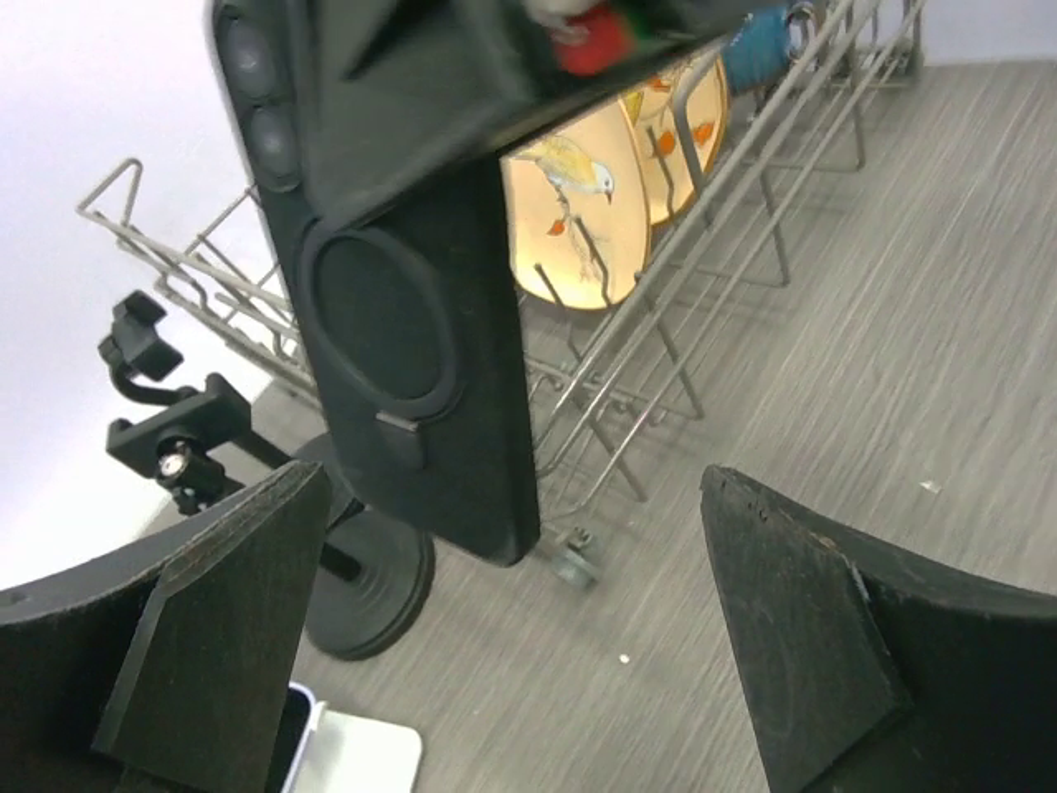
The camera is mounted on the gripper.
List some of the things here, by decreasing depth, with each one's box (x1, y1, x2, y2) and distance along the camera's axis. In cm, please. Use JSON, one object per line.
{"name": "black metal stand", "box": [99, 291, 436, 661], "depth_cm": 44.6}
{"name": "yellow plate", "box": [504, 101, 651, 311], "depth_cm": 44.4}

